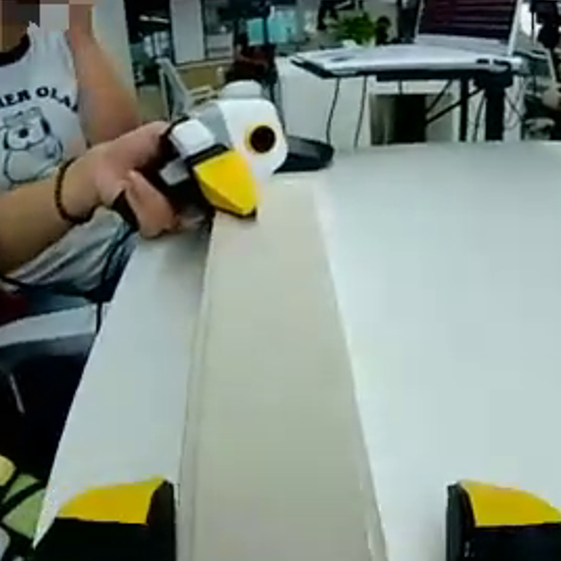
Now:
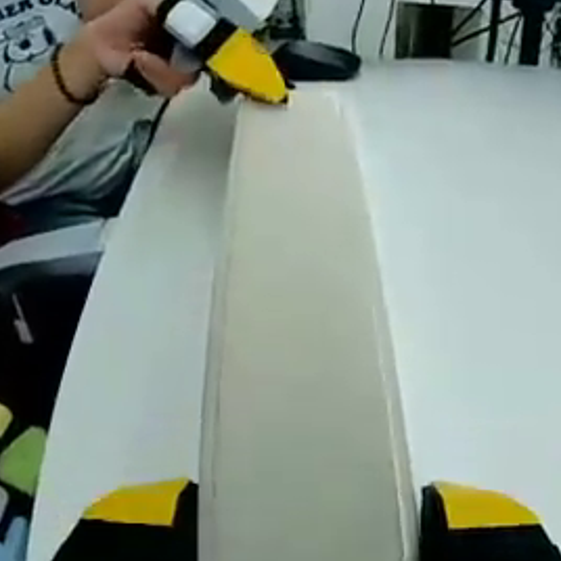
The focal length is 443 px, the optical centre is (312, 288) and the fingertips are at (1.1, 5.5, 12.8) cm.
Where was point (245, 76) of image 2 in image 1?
[227, 184]
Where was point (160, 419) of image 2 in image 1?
[154, 462]
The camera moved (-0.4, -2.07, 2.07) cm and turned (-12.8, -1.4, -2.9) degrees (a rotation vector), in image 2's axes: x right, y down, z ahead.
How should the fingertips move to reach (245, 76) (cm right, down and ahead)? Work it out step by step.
In image 1: (227, 184)
Lens distortion: too large to triangulate
Estimated depth ~ 21.5 cm
Right of the camera ~ -3.6 cm
Down from the camera ~ -11.4 cm
Offset = (right, down, depth) - fingertips = (-3.6, -11.4, 21.5) - (1.1, 5.5, 12.8) = (-4.7, -16.9, 8.7) cm
Would the fingertips close on that exact spot? no
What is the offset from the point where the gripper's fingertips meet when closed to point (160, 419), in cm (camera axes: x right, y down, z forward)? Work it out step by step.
In image 1: (154, 462)
Lens distortion: too large to triangulate
Estimated depth ~ 15.6 cm
Right of the camera ~ -5.8 cm
Down from the camera ~ 5.0 cm
Offset = (right, down, depth) - fingertips = (-5.8, 5.0, 15.6) - (1.1, 5.5, 12.8) = (-6.9, -0.5, 2.8) cm
Would the fingertips close on that exact spot? no
